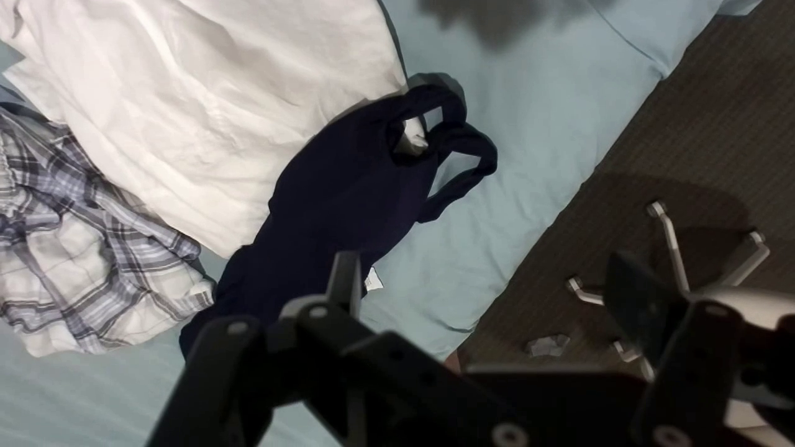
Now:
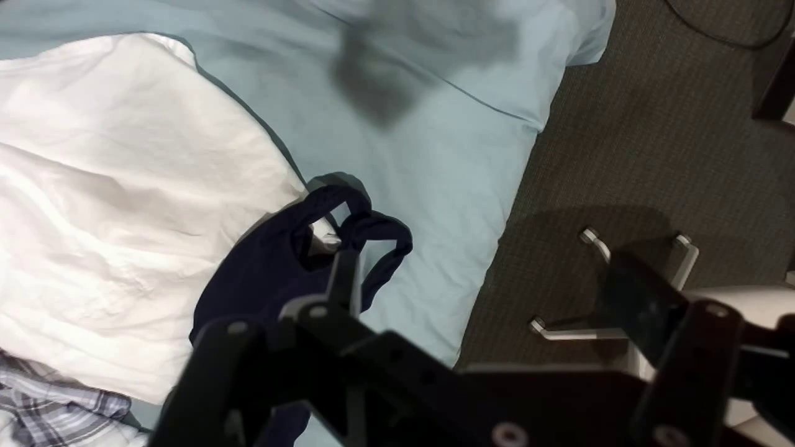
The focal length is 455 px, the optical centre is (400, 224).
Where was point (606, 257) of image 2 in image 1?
[668, 234]
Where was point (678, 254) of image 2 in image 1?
[745, 251]
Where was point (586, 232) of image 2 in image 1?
[655, 205]
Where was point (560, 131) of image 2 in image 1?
[662, 91]
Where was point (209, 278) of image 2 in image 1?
[297, 151]
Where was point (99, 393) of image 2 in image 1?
[177, 235]
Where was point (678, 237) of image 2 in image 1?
[752, 233]
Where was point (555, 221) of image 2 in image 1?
[625, 186]
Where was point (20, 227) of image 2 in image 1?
[135, 58]
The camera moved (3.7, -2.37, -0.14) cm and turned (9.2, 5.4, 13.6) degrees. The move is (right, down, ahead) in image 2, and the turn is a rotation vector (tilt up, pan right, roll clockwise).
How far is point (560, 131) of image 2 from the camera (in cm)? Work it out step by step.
In image 1: (662, 91)
Lens distortion: small
Corrected for the turn = (662, 91) rotated by (-9.2, -5.4, -13.6) degrees = (572, 123)
Shift in x = 572 - 560 = 12 px
Pixels from centre = 572 - 400 = 172 px
Depth = (focal length * move right - pixels from centre * move ahead) / shift = (455 * 3.7 - 172 * (-0.14)) / 12 = (1683.5 - (-24.08)) / 12 = 1707.58 / 12 = 142.3 cm
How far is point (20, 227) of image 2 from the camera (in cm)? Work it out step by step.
In image 1: (135, 58)
Lens distortion: small
Corrected for the turn = (135, 58) rotated by (-9.2, -5.4, -13.6) degrees = (60, 201)
Shift in x = 60 - 20 = 40 px
Pixels from centre = 60 - 400 = -340 px
Depth = (focal length * move right - pixels from centre * move ahead) / shift = (455 * 3.7 - (-340) * (-0.14)) / 40 = (1683.5 - 47.6) / 40 = 1635.9 / 40 = 40.9 cm
